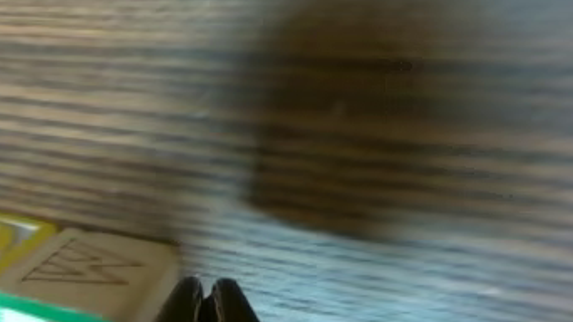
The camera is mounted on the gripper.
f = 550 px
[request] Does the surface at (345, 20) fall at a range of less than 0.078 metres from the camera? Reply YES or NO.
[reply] NO
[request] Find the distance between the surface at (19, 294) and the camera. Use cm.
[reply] Maybe 9.8 centimetres.
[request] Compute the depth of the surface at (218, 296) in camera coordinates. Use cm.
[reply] 8.5 centimetres or so.
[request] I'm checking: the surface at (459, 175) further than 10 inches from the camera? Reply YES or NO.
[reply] NO
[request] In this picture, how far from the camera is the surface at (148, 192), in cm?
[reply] Close to 12.0 centimetres.
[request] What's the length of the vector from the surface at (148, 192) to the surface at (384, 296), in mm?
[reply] Estimated: 54 millimetres.
